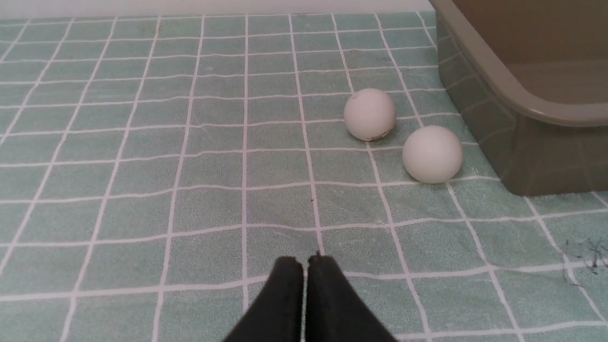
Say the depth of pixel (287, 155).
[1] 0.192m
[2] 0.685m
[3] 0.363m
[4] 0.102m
[3] 0.363m
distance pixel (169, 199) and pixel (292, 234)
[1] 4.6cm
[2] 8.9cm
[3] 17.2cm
[2] 8.9cm
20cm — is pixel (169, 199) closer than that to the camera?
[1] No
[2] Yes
[1] No
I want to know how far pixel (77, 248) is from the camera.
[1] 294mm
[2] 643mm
[1] 294mm
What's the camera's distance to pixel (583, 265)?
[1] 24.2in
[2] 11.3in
[2] 11.3in
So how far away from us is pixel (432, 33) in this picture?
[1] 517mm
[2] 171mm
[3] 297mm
[1] 517mm
